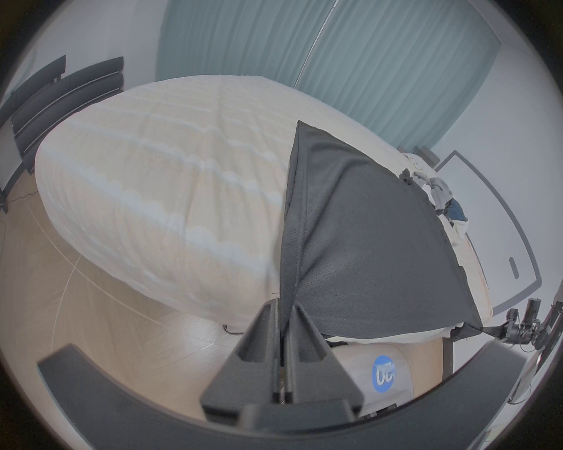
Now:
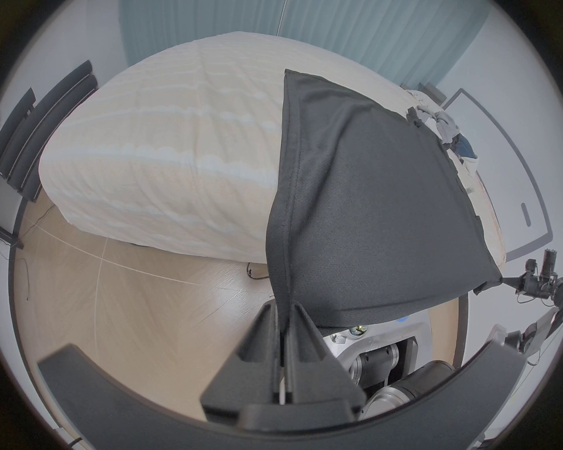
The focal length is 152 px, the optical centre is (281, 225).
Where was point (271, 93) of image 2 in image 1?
[281, 155]
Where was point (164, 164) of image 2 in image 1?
[150, 223]
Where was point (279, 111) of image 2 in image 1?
[286, 180]
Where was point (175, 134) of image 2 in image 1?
[169, 187]
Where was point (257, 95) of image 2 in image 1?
[266, 156]
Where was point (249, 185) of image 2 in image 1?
[242, 272]
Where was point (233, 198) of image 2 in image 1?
[221, 282]
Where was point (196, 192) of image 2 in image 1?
[180, 265]
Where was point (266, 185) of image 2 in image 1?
[260, 275]
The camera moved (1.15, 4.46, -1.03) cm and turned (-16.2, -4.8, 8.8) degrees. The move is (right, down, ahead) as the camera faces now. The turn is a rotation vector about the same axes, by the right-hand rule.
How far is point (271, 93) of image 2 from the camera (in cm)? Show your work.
Match in image 1: (281, 155)
Lens distortion: too large to triangulate
Depth by eye ≈ 19.6 cm
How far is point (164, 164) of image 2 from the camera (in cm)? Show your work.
Match in image 1: (150, 223)
Lens distortion: too large to triangulate
Depth by eye ≈ 12.2 cm
